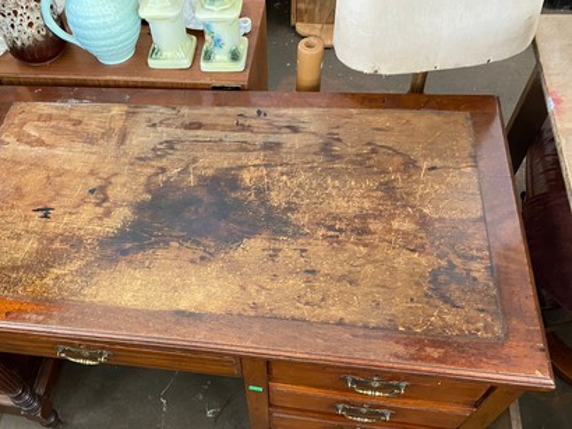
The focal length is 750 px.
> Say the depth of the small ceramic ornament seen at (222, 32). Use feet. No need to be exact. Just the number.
5
